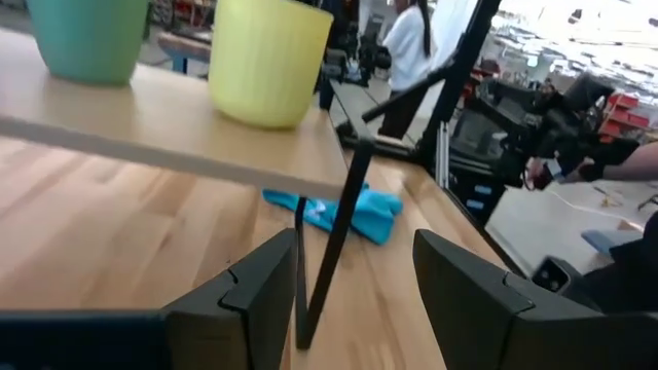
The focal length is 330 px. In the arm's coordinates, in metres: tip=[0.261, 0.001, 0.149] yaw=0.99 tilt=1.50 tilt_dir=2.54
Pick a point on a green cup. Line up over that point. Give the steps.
Green cup: at (87, 30)
Where the gripper would land: below the image
Gap right in the image ≈ -0.189 m
Gap up in the image ≈ 0.156 m
Image right, in the arm's axes = (cos(yaw), sin(yaw)) = (cos(0.99), sin(0.99)) = (0.549, 0.836)
Image up, in the arm's axes = (-sin(yaw), cos(yaw)) = (-0.836, 0.549)
Move = gap right * image right + gap up * image up = -0.189 * (0.549, 0.836) + 0.156 * (-0.836, 0.549) = (-0.234, -0.072) m
New position = tip + move = (0.261, 0.001) + (-0.234, -0.072) = (0.027, -0.071) m
Distance to move = sqrt((-0.234)^2 + (-0.072)^2) = 0.245 m
Lined up already (within 0.02 m)? 0.245 >= 0.02, so no
